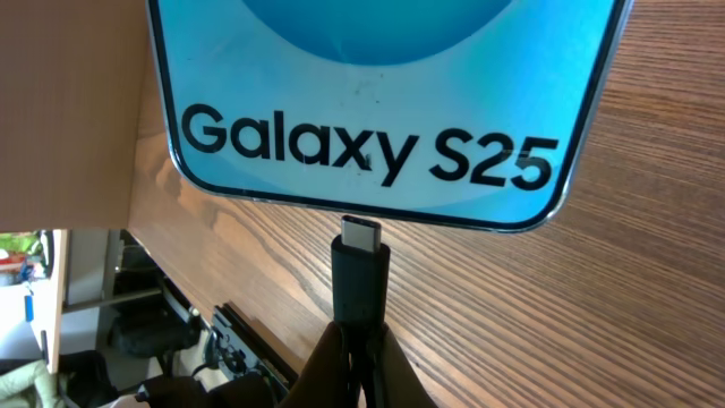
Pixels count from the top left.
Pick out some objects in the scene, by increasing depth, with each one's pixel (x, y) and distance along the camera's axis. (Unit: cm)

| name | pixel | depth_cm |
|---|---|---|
| brown cardboard box | [71, 71] | 58.5 |
| black office chair | [159, 326] | 207.1 |

